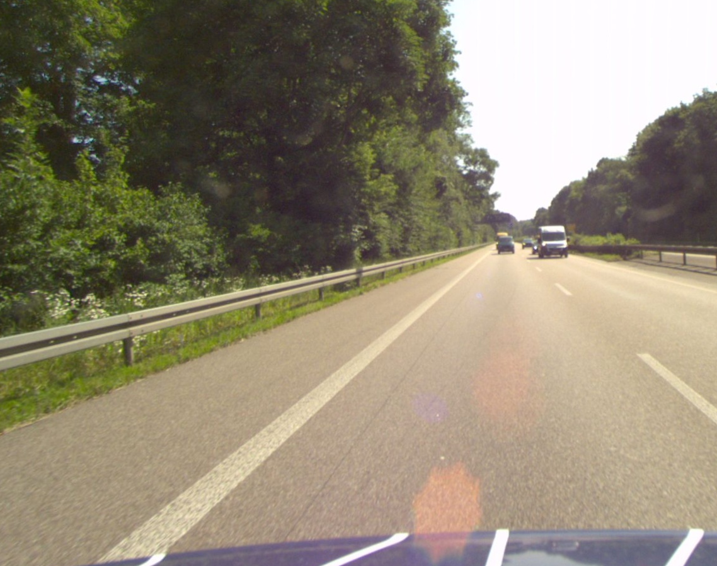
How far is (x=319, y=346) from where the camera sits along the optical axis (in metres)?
9.96

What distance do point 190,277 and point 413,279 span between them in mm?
12955

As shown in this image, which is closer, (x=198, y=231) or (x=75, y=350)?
(x=75, y=350)

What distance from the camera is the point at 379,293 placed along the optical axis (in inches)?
750

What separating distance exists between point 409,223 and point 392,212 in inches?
86.8

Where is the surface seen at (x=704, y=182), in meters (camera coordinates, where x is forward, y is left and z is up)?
(58.98, -40.29, 11.66)

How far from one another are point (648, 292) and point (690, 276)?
18.6 feet

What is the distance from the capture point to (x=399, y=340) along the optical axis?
391 inches

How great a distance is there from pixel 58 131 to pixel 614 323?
1525 inches

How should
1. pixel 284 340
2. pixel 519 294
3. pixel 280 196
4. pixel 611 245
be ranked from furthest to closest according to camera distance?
1. pixel 611 245
2. pixel 280 196
3. pixel 519 294
4. pixel 284 340

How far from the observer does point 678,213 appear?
68262 millimetres

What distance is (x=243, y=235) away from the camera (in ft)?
50.7

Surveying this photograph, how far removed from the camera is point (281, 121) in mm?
21100

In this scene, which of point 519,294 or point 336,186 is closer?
point 519,294

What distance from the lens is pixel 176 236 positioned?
12.3 m

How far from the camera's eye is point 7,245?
30.6 ft

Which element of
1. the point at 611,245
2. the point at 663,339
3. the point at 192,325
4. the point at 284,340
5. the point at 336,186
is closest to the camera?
the point at 663,339

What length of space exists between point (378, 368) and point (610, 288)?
1117 centimetres

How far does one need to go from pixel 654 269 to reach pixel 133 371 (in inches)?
849

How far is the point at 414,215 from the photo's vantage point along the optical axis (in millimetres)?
35198

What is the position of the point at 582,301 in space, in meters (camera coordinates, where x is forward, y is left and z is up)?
(13.43, -5.58, -0.51)

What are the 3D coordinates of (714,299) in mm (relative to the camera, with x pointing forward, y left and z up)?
(12027, -8371, -455)

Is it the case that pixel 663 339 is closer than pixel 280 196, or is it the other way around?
pixel 663 339
